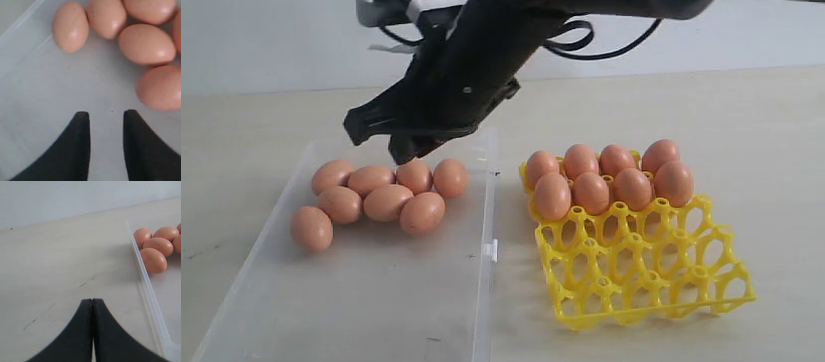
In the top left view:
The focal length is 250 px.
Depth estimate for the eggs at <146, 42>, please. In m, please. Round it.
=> 0.23 meters
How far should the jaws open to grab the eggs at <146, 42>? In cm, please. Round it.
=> 5 centimeters
